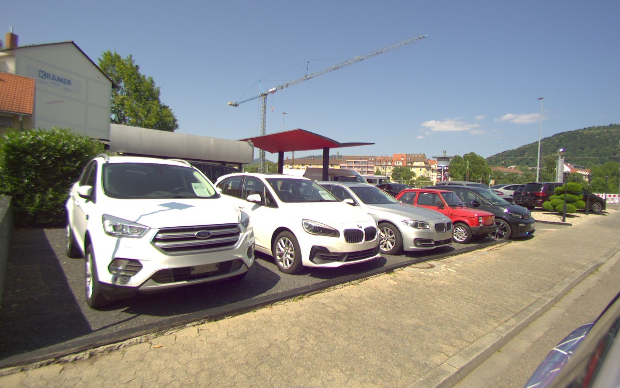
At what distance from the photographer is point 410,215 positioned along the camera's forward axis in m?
6.35

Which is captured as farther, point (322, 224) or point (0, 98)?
point (0, 98)

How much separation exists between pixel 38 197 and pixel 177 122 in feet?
141

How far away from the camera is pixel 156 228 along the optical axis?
10.2 feet

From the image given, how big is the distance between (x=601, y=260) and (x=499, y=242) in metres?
1.95

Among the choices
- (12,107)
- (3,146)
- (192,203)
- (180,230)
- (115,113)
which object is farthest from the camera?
(115,113)

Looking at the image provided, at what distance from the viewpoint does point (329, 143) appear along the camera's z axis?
2062 cm

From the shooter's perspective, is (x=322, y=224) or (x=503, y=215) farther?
(x=503, y=215)

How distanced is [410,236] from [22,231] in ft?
28.3

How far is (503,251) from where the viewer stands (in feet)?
24.5

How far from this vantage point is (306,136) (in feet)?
65.7

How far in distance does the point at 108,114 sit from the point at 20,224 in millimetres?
38310

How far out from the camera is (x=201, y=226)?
3360mm

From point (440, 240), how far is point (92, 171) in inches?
267

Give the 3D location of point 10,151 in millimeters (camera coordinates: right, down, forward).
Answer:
(-6748, -864, 7336)

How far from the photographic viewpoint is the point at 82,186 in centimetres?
392

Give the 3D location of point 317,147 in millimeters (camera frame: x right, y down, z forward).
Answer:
(788, -2848, 22169)

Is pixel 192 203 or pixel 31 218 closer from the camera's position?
pixel 192 203

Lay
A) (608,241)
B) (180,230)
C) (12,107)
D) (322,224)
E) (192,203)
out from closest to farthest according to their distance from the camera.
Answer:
(180,230) < (192,203) < (322,224) < (608,241) < (12,107)

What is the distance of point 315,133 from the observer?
19157 mm

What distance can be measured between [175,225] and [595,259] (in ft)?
28.2

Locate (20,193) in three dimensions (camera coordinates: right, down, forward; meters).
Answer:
(-6.74, 0.08, 7.57)

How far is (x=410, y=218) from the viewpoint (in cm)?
635
